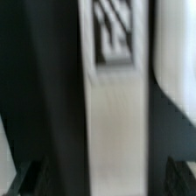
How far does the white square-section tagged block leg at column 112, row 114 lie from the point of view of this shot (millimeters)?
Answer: The white square-section tagged block leg at column 112, row 114 sits about 73 mm away.
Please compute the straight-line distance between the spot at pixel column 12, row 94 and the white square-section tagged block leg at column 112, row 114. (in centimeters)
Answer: They're about 7.3 cm apart.
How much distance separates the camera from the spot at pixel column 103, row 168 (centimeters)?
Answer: About 7.7 cm.
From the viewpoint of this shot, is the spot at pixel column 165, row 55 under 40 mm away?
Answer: Nope
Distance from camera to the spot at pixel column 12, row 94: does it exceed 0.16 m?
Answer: Nope
